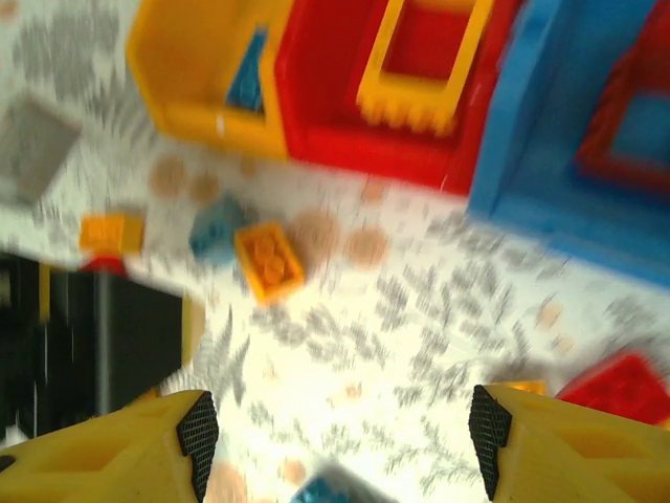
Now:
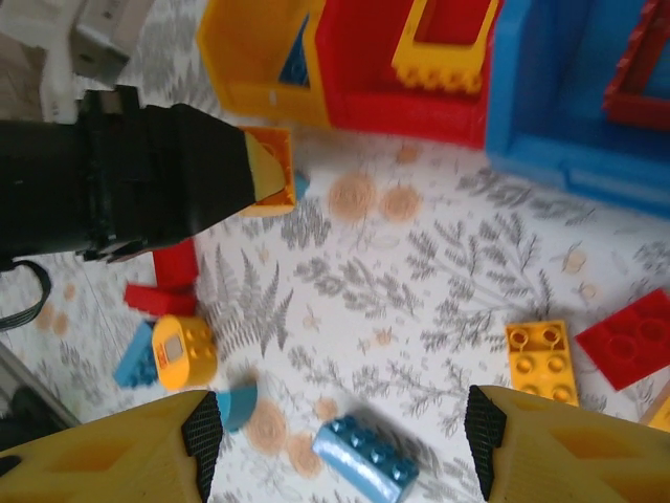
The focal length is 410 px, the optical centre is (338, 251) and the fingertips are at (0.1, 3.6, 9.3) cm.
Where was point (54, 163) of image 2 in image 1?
out of view
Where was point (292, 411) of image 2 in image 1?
[254, 474]
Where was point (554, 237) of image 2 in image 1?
[528, 288]
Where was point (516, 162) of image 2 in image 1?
[502, 221]
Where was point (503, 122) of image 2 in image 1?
[492, 183]
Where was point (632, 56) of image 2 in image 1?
[608, 115]
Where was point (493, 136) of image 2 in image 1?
[480, 196]
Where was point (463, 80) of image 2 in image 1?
[433, 121]
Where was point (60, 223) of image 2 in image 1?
out of view
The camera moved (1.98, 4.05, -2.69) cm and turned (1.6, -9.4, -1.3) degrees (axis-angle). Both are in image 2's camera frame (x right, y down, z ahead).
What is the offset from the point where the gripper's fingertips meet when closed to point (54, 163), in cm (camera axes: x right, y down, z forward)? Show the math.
Match in image 1: out of view, so can't triangulate
Estimated depth ≈ 15.8 cm
Right of the camera ≈ -11.1 cm
Down from the camera ≈ -3.4 cm
From the fingertips = (right, down, depth) − fingertips = (-11.1, -3.4, 15.8) − (0.1, 3.6, 9.3) = (-11.2, -7.0, 6.5) cm
Is that point where the fingertips would close? no
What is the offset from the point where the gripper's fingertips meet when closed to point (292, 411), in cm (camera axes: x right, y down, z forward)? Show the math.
Match in image 1: (254, 474)
Lens distortion: small
With the camera's turn undone = (254, 474) rotated by (-1.6, 9.4, 1.3) degrees = (317, 483)
Disparity in y = 483 − 411 = 72 px
Pixels from centre = 483 − 251 = 232 px
Depth = (focal length × move down − pixels from centre × move ahead) / disparity = (410 × 4.05 − 232 × (-2.69)) / 72 = (1660.5 − (-624.08)) / 72 = 2284.58 / 72 = 31.7 cm
Right of the camera = (x − centre x) × depth / focal length = (292 − 338) × 31.7 / 410 = -3.6 cm
Down from the camera = (y − centre y) × depth / focal length = (411 − 251) × 31.7 / 410 = 12.4 cm
From the fingertips = (right, down, depth) − fingertips = (-3.6, 12.4, 31.7) − (0.1, 3.6, 9.3) = (-3.7, 8.8, 22.4) cm
Is that point where the fingertips would close? no
